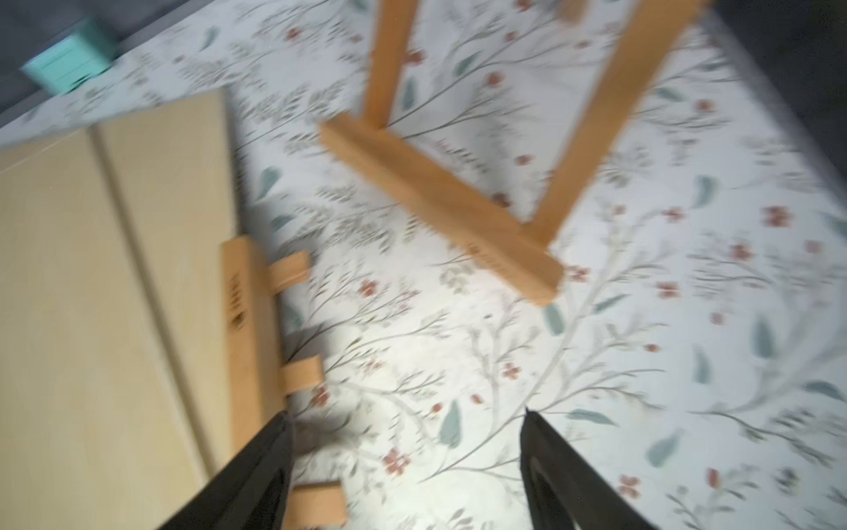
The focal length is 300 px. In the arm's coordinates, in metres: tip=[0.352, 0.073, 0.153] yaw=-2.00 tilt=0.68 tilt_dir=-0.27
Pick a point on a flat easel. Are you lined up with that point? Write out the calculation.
Flat easel: pixel (249, 320)
Spot straight below the gripper: (435, 368)
Offset right in the image ~ -0.119 m
Offset up in the image ~ 0.034 m
Image right, in the arm's axes = (cos(yaw), sin(yaw)) = (cos(-2.00), sin(-2.00)) = (-0.416, -0.909)
Image up, in the arm's axes = (-sin(yaw), cos(yaw)) = (0.909, -0.416)
Move = offset right * image right + offset up * image up = -0.119 * (-0.416, -0.909) + 0.034 * (0.909, -0.416) = (0.080, 0.094) m
New position = tip + move = (0.352, 0.073) + (0.080, 0.094) = (0.432, 0.167) m
Distance to move = sqrt(0.080**2 + 0.094**2) = 0.123 m
Lined up (within 0.02 m)? 0.123 >= 0.02, so no
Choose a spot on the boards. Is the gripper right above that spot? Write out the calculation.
Boards: pixel (91, 274)
Spot straight below the gripper: (435, 368)
Offset right in the image ~ -0.252 m
Offset up in the image ~ 0.064 m
Image right, in the arm's axes = (cos(yaw), sin(yaw)) = (cos(-2.00), sin(-2.00)) = (-0.416, -0.909)
Image up, in the arm's axes = (-sin(yaw), cos(yaw)) = (0.909, -0.416)
Move = offset right * image right + offset up * image up = -0.252 * (-0.416, -0.909) + 0.064 * (0.909, -0.416) = (0.163, 0.202) m
New position = tip + move = (0.352, 0.073) + (0.163, 0.202) = (0.515, 0.275) m
Distance to move = sqrt(0.163**2 + 0.202**2) = 0.260 m
Lined up (within 0.02 m)? 0.260 >= 0.02, so no
